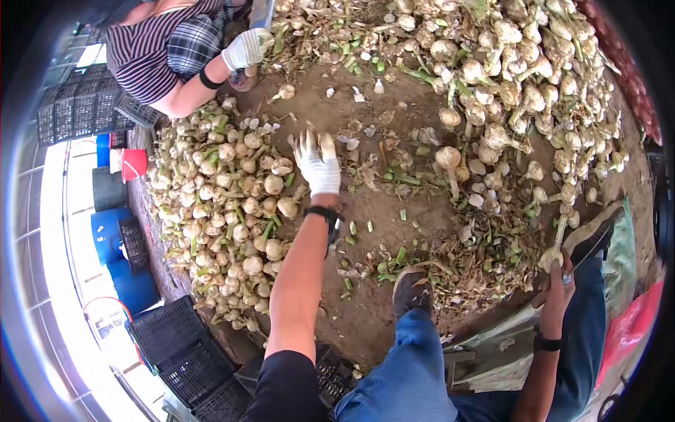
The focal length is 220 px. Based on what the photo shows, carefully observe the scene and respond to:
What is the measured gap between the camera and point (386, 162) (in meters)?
0.475

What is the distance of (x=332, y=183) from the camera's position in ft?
1.421

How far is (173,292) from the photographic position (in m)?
1.087

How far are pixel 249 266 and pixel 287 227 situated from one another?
0.173m

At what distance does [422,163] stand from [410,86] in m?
0.187

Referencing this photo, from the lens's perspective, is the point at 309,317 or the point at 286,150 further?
the point at 286,150

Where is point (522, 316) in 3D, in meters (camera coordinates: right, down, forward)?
(0.513, 0.284, 0.404)

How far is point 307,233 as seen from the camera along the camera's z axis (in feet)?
1.253

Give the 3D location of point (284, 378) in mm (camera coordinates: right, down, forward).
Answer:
(-70, 196, 201)

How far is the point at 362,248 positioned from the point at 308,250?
0.201m

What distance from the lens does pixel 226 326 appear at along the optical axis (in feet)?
2.792

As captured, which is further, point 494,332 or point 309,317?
point 494,332

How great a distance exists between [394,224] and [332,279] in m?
0.239

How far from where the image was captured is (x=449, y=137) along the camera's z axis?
412 millimetres

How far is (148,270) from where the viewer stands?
57.75 inches

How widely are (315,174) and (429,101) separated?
308 millimetres

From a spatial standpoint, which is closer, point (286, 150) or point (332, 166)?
point (332, 166)

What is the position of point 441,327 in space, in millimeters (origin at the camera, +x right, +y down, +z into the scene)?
(282, 313, 508)

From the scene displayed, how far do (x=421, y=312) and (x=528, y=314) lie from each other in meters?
0.371

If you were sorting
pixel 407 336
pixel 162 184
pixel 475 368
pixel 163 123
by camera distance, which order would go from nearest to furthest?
1. pixel 407 336
2. pixel 475 368
3. pixel 162 184
4. pixel 163 123

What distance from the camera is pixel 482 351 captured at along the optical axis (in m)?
0.459

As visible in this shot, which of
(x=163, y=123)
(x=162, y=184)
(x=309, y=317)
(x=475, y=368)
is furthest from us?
(x=163, y=123)

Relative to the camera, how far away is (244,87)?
1.818 feet
